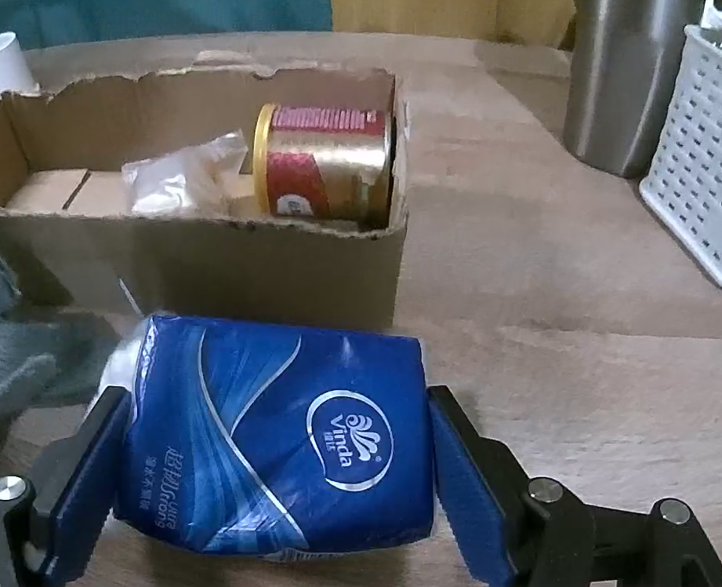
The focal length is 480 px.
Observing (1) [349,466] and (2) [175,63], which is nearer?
(1) [349,466]

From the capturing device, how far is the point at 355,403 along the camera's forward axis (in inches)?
4.41

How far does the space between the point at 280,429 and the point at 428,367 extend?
0.106m

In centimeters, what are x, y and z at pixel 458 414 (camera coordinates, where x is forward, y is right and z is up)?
(10.6, 2.3, -2.7)

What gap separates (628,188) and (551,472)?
0.666ft

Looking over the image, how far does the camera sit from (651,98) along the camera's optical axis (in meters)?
0.238

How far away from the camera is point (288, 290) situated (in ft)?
0.581

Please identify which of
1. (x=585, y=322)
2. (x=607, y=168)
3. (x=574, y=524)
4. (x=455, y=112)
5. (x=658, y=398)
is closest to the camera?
(x=574, y=524)

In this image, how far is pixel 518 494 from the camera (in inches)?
3.17

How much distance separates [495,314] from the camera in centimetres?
21.9

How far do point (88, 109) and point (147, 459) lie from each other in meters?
0.242

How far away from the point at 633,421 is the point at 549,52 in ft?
1.276

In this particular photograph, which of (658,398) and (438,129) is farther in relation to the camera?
(438,129)

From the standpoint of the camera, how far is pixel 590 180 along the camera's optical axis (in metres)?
0.286

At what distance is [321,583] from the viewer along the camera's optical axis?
144mm

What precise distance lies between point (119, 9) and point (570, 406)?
21.83 inches

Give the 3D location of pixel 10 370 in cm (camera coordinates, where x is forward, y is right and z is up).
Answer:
(13.6, -12.1, -3.0)

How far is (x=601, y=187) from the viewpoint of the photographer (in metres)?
0.281

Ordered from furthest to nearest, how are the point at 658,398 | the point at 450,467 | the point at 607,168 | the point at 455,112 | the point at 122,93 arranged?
the point at 455,112 > the point at 607,168 > the point at 122,93 > the point at 658,398 > the point at 450,467

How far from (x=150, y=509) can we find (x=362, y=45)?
17.11 inches

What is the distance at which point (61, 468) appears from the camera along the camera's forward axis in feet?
0.242

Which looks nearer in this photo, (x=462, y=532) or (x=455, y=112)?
(x=462, y=532)

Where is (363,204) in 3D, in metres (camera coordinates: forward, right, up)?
(0.219, 0.001, 0.040)
